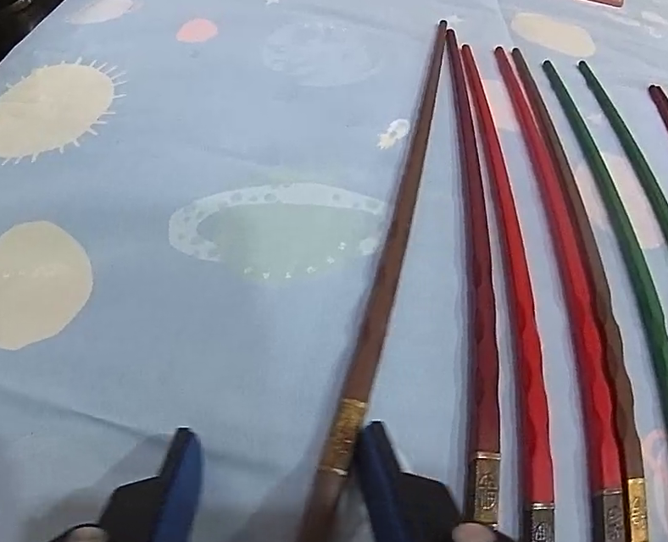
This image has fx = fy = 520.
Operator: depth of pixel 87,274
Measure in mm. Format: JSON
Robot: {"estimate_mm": 148}
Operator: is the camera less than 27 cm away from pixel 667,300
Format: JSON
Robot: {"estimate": true}
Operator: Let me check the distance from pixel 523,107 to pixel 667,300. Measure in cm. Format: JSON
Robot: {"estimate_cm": 9.9}
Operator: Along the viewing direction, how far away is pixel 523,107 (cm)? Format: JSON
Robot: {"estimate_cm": 20.6}
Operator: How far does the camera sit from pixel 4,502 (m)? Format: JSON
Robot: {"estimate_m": 0.107}
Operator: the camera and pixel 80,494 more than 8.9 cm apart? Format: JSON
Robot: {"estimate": true}
